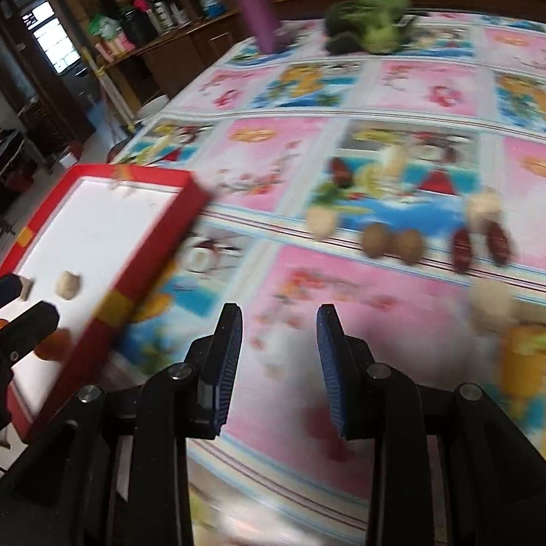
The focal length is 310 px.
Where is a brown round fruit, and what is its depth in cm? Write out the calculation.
Pixel: (376, 238)
Opposite edges: (371, 257), (380, 223)
Span in the image = √((380 - 371)² + (257 - 223)²) = 35 px
Actual span ≈ 2.1 cm
Depth = focal length × actual span / span in the image = 310 × 2.1 / 35 = 18.6 cm
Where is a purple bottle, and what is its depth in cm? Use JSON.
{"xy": [269, 35], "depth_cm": 45.5}
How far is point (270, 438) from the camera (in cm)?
13.2
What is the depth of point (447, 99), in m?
0.25
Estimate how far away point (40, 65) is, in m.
2.29
